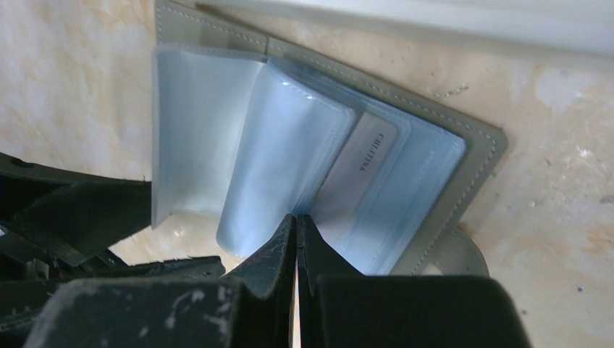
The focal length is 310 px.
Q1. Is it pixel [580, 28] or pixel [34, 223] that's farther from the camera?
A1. pixel [34, 223]

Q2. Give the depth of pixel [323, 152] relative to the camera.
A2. approx. 131 mm

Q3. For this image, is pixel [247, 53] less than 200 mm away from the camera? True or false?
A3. true

